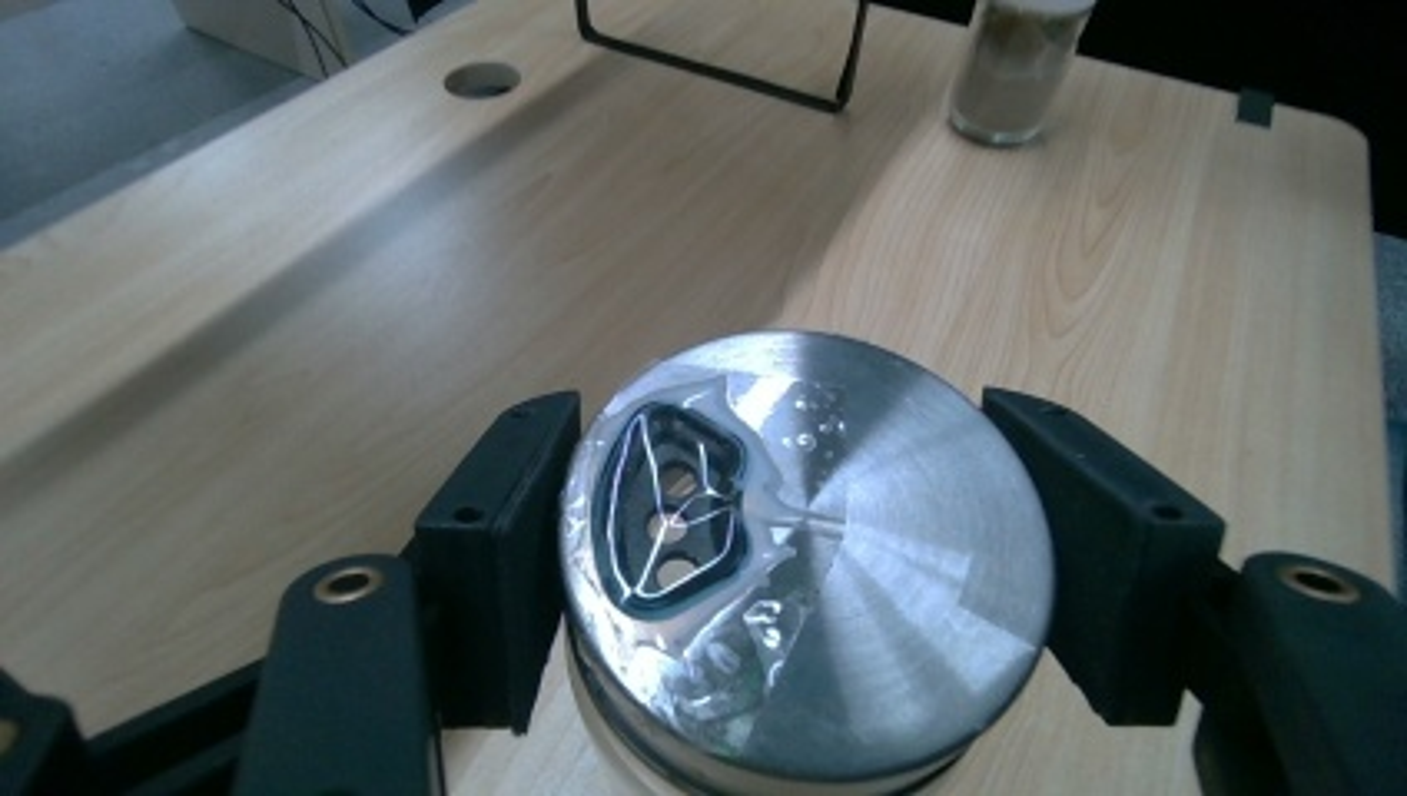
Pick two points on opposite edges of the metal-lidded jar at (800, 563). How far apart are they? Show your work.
Real size ≈ 5.3 cm
Opposite edges: (562, 563), (1053, 563)
Size in the image = 1053 - 562 = 491 px
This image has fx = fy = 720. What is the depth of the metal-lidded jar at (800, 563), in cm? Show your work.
Distance = focal length × real size / size in the image = 720 × 5.3 / 491 = 7.8 cm
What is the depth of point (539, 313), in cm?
45.7
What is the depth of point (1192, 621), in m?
0.071
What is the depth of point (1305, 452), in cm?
39.8
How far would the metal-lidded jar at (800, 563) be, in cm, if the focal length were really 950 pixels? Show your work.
Distance = focal length × real size / size in the image = 950 × 5.3 / 491 = 10.3 cm
